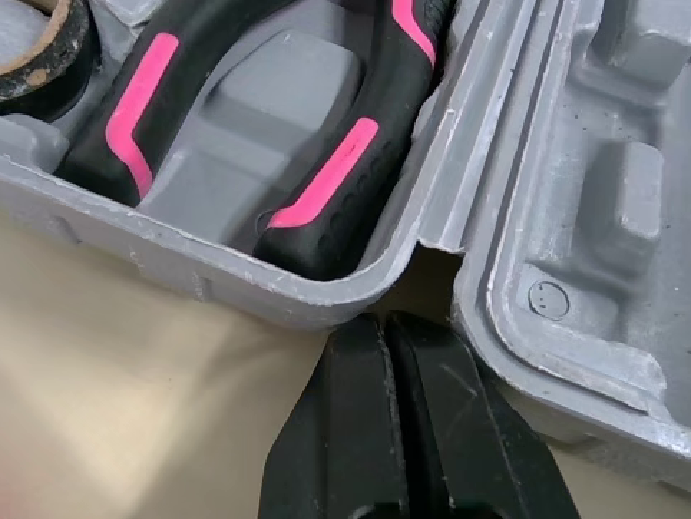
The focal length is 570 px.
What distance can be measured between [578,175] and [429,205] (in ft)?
0.14

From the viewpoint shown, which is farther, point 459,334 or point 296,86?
point 296,86

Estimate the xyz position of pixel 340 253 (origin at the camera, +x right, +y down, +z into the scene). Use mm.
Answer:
(-1, -1, 88)

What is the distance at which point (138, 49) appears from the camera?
99 millimetres

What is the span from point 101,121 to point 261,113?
0.096 ft

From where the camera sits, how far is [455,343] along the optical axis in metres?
0.08

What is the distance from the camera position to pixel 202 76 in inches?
4.16

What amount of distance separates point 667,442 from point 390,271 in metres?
0.04

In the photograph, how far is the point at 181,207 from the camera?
10.0 cm

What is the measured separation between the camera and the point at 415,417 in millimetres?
68

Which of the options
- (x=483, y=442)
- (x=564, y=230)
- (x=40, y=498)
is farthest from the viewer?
(x=564, y=230)

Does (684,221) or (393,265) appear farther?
(684,221)

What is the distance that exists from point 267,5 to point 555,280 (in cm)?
7.8

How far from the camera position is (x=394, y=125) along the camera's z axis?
0.10 meters

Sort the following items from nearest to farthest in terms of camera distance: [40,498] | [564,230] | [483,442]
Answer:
1. [483,442]
2. [40,498]
3. [564,230]

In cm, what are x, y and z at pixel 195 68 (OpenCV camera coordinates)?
(-2.7, -3.5, 10.2)

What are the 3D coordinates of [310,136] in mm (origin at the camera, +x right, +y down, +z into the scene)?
(-7, -23, 106)

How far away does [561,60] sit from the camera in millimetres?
111

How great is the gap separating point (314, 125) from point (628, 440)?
0.07m

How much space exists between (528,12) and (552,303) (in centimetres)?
6.1

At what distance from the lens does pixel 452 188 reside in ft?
0.29

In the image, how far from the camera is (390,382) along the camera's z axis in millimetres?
71

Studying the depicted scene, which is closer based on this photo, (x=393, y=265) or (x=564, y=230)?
(x=393, y=265)
